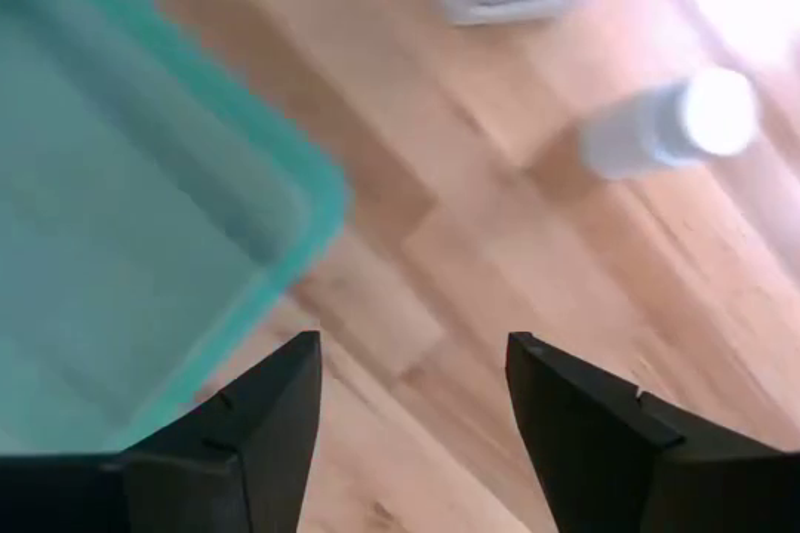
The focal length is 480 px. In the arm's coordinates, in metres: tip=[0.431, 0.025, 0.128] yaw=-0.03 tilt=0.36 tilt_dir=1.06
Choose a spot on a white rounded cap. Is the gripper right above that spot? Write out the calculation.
White rounded cap: pixel (717, 110)
Going straight down, the gripper lands at: (352, 292)
Gap right in the picture ≈ 0.144 m
Gap up in the picture ≈ 0.080 m
Picture right, in the arm's axes = (cos(yaw), sin(yaw)) = (cos(-0.03), sin(-0.03)) = (1.000, -0.030)
Picture up, in the arm's axes = (-sin(yaw), cos(yaw)) = (0.030, 1.000)
Move = gap right × picture right + gap up × picture up = 0.144 × (1.000, -0.030) + 0.080 × (0.030, 1.000) = (0.146, 0.076) m
New position = tip + move = (0.431, 0.025) + (0.146, 0.076) = (0.577, 0.101) m
Distance to move = √(0.146² + 0.076²) = 0.165 m
Lined up (within 0.02 m)? 0.165 ≥ 0.02, so no
